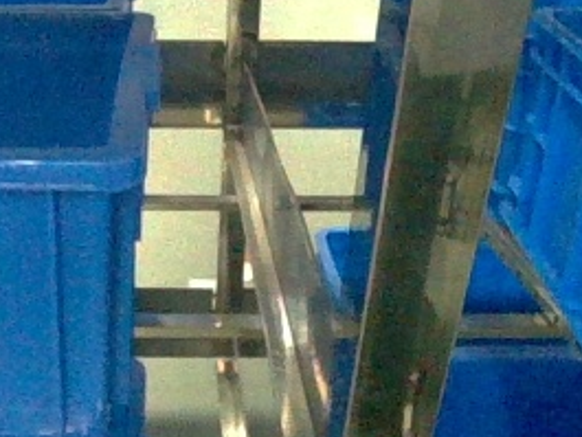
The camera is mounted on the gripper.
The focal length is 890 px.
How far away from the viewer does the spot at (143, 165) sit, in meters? around 0.399 meters
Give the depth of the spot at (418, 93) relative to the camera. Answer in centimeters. around 28.9 centimeters
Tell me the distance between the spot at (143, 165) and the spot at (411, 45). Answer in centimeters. around 16.2 centimeters
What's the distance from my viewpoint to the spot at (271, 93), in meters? around 1.130 meters
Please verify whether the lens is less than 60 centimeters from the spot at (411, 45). yes
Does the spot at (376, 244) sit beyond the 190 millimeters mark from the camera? yes
